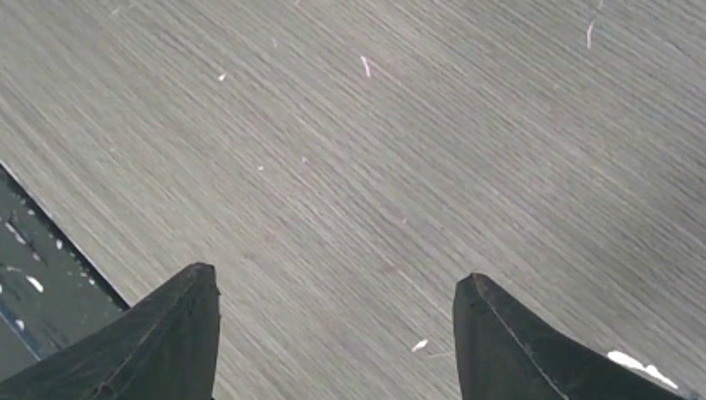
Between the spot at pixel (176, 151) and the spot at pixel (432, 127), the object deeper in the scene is the spot at pixel (176, 151).
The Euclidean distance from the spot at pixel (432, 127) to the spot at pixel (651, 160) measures 8.9 cm.
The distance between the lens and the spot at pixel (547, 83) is 29.7 cm.
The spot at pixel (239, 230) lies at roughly 36.0 cm from the camera.
